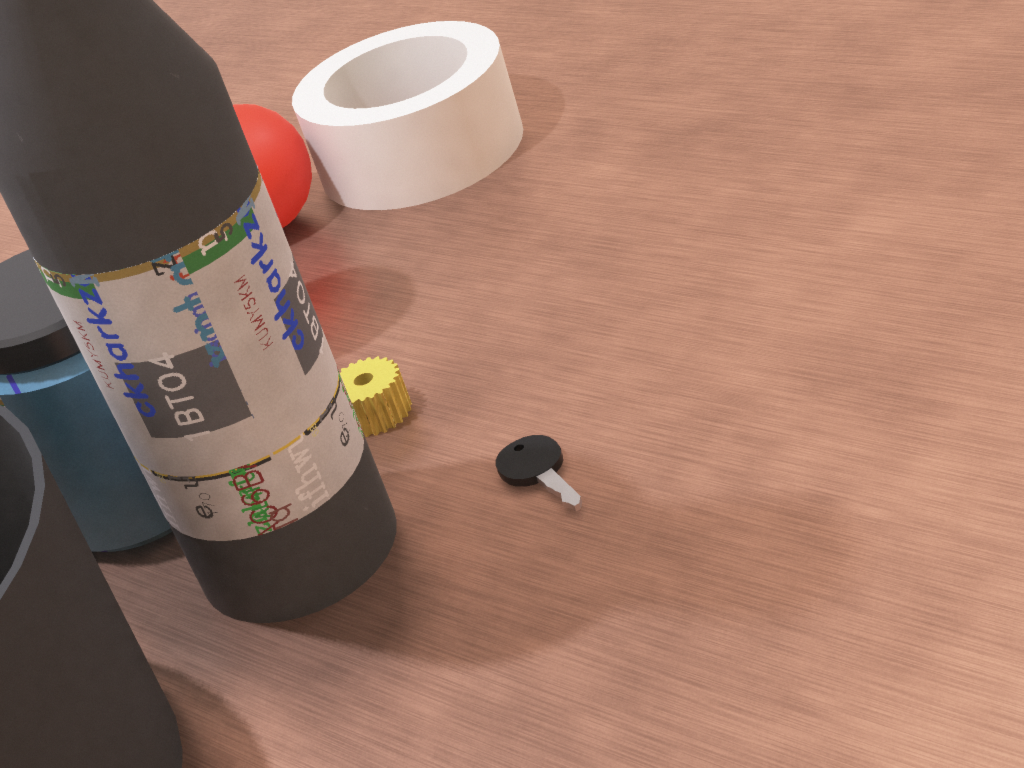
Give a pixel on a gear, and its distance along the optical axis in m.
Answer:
(377, 394), 0.631 m

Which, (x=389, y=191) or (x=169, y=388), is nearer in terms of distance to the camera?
(x=169, y=388)

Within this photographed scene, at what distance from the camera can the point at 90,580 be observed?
477 millimetres

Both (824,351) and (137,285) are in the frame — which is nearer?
(137,285)

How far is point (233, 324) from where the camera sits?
49.9cm

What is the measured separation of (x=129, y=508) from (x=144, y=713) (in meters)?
0.126

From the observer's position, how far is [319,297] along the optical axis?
73.9 centimetres

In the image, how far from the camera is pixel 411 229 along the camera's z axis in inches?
30.27

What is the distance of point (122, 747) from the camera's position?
0.473 metres

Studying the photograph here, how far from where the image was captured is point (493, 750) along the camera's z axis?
1.606 feet

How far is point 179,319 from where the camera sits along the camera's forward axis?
490mm

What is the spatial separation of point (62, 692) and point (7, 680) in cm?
2.5

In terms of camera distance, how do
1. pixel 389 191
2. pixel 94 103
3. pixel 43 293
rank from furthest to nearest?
pixel 389 191
pixel 43 293
pixel 94 103

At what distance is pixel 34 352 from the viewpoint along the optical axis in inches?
22.19

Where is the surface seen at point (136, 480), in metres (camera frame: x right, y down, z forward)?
(-0.141, 0.036, 0.599)

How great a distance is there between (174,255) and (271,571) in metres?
0.126

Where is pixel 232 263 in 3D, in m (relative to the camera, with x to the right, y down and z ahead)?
(-0.086, -0.037, 0.492)

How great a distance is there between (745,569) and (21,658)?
0.754 ft
